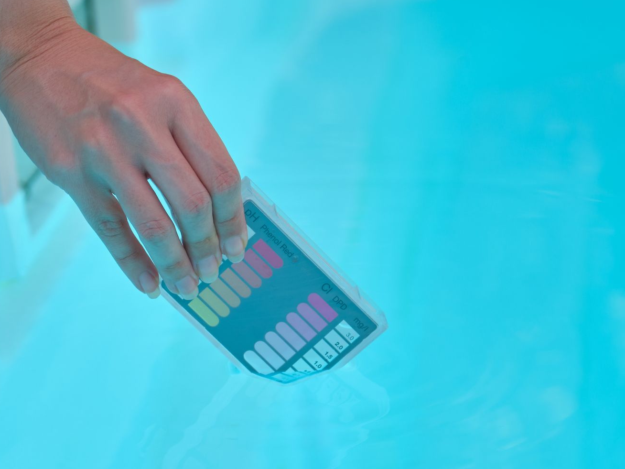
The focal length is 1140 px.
Camera distance of the plastic test card case? Give it in meters. A rough figure will do. Number only.
=> 0.62
Camera distance of the point at (259, 401)? Give it in meters. A rough figure will do. Number only.
=> 0.67
Camera distance of the point at (240, 429)? Give it in meters. A rough figure will do. Number only.
=> 0.65
Camera distance of the point at (522, 185)? Give it in meters. A rough figure will do. Number only.
=> 0.84
